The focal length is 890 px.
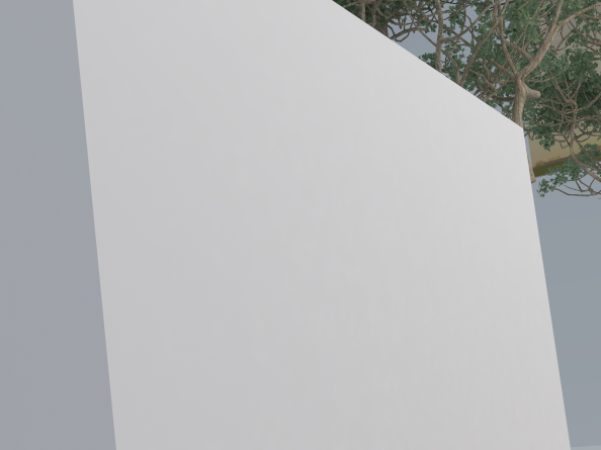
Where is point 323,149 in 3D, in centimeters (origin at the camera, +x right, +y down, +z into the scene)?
(8, -28, 331)

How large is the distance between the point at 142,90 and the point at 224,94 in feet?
1.34

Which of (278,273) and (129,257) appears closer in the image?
(129,257)

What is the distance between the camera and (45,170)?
2245mm

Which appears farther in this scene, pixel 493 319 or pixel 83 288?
pixel 493 319

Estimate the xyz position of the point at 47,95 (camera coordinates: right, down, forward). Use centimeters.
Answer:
(-63, -32, 226)

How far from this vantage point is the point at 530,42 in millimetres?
12120

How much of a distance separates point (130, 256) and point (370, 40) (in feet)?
6.62

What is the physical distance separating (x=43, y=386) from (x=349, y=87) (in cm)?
191

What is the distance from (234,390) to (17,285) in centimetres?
67

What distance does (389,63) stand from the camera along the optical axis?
4047 mm

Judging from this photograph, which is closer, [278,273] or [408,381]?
[278,273]

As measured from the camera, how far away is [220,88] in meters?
2.77

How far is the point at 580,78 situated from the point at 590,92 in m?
1.88

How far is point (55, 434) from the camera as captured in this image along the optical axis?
2153 millimetres

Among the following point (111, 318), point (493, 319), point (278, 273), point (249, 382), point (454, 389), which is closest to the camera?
point (111, 318)

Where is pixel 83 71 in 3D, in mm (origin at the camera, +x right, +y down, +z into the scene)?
(-533, -376, 2227)

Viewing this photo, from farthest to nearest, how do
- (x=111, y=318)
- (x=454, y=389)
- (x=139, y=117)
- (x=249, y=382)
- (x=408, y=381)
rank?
(x=454, y=389)
(x=408, y=381)
(x=249, y=382)
(x=139, y=117)
(x=111, y=318)

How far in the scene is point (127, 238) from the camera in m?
2.25

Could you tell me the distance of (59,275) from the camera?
2191 mm

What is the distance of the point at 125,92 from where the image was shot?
2.36 metres

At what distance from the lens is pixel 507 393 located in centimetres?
467

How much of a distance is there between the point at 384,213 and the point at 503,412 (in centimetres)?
151
